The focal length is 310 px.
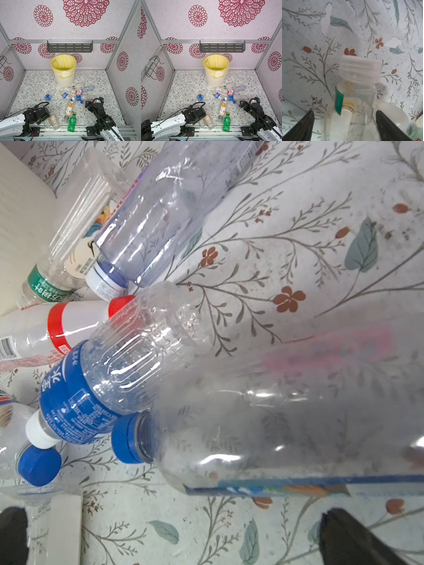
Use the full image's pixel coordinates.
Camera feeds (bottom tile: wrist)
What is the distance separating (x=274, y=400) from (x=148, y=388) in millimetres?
90

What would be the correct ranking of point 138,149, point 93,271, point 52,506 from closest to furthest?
1. point 52,506
2. point 93,271
3. point 138,149

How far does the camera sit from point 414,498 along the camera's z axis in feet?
0.52

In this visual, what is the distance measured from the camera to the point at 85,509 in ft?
0.80

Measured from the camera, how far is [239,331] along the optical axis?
0.22 metres

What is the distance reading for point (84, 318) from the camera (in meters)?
0.24

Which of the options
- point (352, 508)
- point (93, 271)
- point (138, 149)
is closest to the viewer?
point (352, 508)

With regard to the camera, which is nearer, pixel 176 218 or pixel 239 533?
pixel 239 533

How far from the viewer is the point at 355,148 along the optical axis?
21.2cm

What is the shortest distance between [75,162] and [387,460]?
45.1cm

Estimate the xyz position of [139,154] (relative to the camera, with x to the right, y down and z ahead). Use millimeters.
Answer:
(-79, -200, 321)

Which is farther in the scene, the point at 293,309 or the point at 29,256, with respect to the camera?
the point at 29,256

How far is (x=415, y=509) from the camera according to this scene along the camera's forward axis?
0.16 metres

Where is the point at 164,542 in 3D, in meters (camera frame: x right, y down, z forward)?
(-0.033, 0.121, 0.207)

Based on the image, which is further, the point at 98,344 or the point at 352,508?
the point at 98,344

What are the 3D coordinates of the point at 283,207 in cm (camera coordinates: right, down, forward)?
(4.9, -9.7, 22.6)

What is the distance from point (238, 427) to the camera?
13.7 cm

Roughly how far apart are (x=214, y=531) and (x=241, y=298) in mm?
146

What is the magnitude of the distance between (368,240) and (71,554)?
11.18 inches

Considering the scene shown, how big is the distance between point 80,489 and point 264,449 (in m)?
0.20

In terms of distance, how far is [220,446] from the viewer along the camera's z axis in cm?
14.0

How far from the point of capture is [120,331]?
7.44 inches

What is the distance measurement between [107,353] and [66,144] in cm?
37.1
